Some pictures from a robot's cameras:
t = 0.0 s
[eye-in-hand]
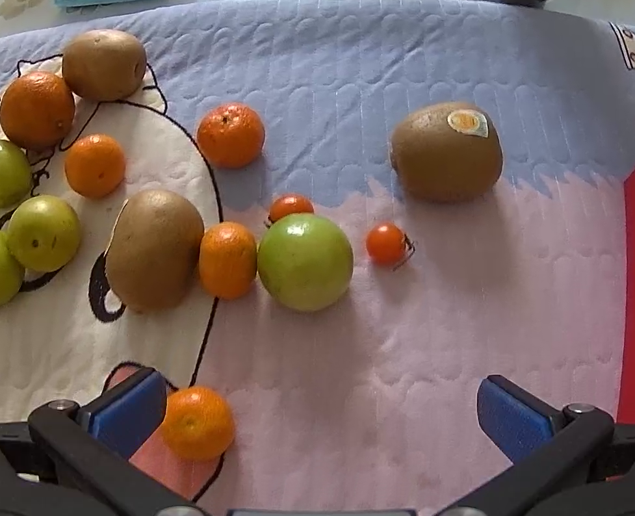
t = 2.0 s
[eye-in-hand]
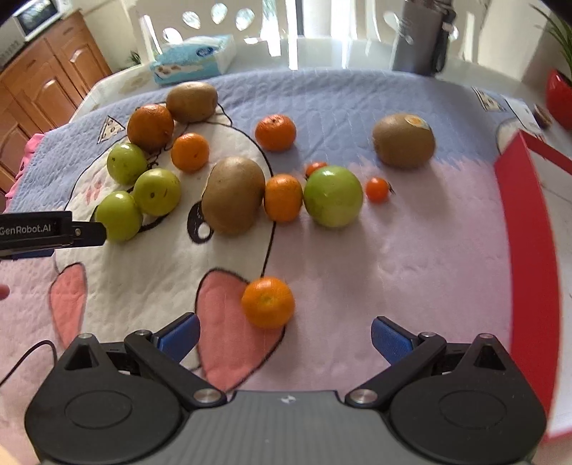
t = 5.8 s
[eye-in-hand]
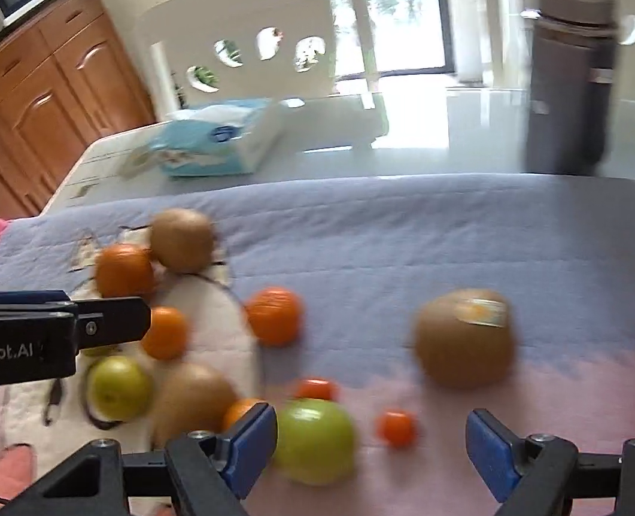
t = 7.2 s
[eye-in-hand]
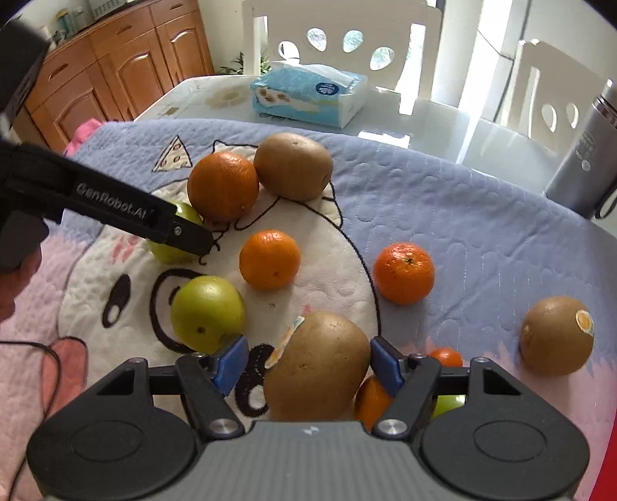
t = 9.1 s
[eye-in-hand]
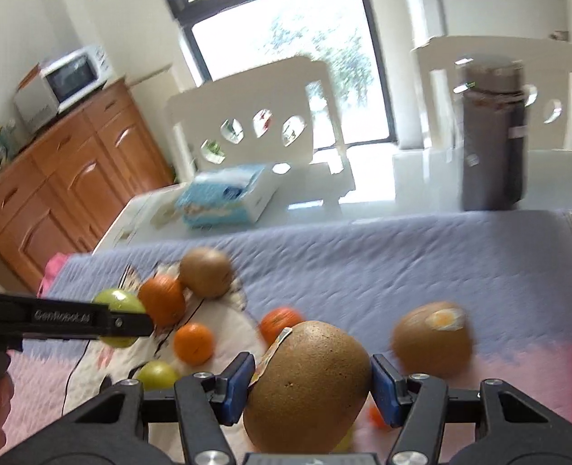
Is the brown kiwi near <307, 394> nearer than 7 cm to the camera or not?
No.
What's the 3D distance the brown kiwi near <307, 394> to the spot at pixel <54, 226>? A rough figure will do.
147 cm.
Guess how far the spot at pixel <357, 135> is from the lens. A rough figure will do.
197 cm.
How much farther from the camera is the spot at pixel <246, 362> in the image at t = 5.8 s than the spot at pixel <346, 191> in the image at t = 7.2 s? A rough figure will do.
7 cm.
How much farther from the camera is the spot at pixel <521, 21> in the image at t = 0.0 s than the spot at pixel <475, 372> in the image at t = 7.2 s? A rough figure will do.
25 cm.
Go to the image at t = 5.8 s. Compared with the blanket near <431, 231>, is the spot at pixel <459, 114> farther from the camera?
Yes.
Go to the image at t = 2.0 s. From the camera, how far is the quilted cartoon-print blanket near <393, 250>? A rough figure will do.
21 cm.
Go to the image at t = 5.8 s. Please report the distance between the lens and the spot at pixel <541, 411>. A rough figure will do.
23 cm.
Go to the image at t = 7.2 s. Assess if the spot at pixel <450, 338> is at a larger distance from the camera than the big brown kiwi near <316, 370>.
Yes.
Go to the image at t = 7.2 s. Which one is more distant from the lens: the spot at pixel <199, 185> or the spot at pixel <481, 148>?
The spot at pixel <481, 148>.
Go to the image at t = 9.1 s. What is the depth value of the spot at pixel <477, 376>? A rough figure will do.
21 cm.
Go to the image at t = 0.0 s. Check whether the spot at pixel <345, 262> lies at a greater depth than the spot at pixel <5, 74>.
No.
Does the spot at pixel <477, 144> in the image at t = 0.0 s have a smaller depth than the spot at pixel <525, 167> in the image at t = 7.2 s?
Yes.
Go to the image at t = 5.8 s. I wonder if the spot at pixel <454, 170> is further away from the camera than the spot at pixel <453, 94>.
No.
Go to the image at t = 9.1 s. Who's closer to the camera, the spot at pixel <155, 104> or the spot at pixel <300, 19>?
The spot at pixel <300, 19>.
